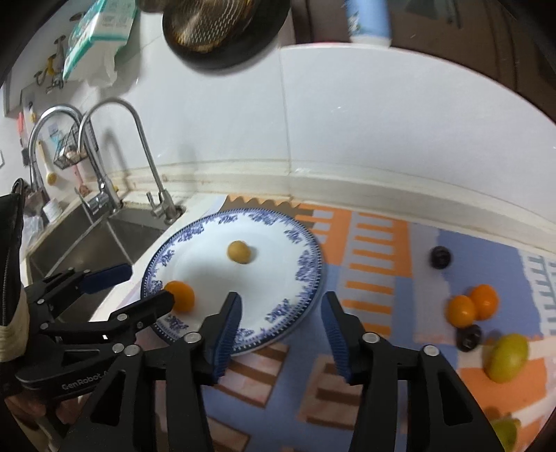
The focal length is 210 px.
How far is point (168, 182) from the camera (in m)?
0.436
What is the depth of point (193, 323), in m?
0.186
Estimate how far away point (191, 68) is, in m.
0.255
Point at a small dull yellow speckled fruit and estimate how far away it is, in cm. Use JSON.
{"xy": [238, 250], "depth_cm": 24.2}
